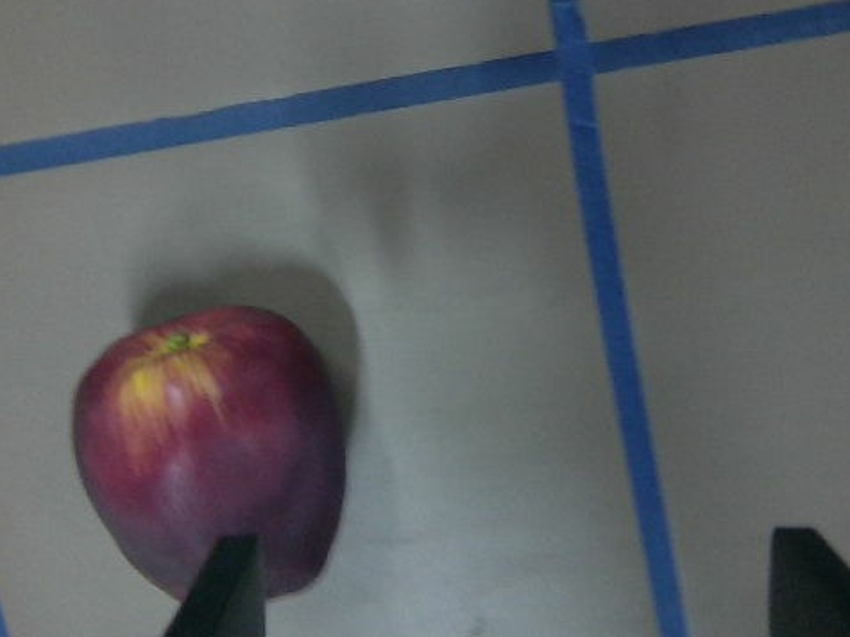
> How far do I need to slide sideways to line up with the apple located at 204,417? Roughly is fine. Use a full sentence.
Lining my fingers up with the apple located at 204,417 takes a sideways move of 8 cm left.
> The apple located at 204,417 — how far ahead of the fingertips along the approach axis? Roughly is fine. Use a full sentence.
Along where the gripper points, the separation between its tips and the apple located at 204,417 is 6 cm.
